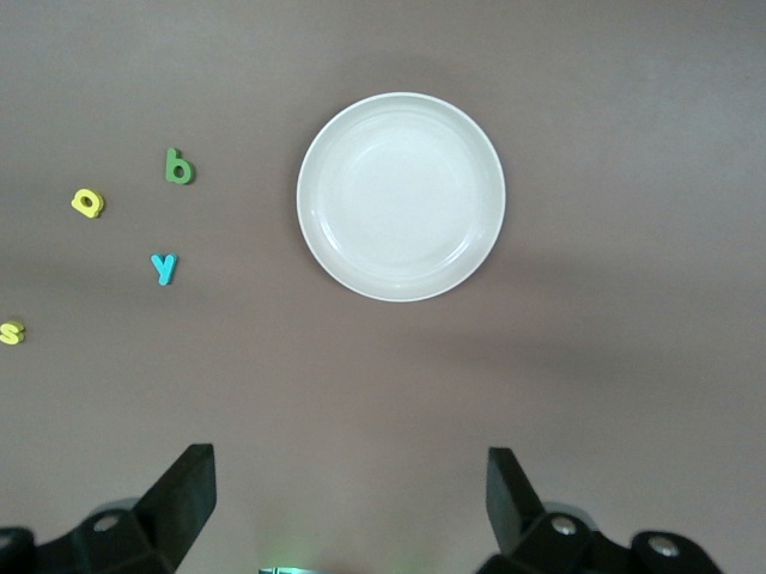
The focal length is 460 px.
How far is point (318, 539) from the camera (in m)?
0.598
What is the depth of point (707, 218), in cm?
46.8
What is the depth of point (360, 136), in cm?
43.8
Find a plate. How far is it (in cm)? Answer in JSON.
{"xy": [402, 184], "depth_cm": 45.5}
